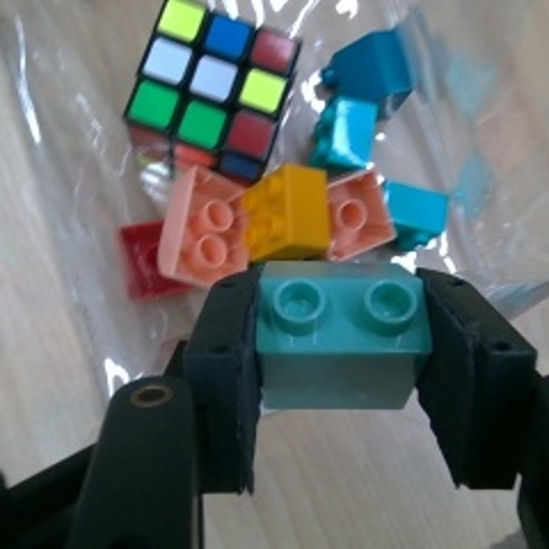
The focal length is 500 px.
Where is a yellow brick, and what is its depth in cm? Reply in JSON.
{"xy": [287, 213], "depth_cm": 18.4}
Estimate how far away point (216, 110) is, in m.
0.187
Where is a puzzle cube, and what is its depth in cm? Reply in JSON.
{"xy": [209, 88], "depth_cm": 18.7}
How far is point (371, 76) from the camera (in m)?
0.232
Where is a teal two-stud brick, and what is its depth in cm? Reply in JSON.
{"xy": [339, 332], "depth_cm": 9.0}
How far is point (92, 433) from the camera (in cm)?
21.8
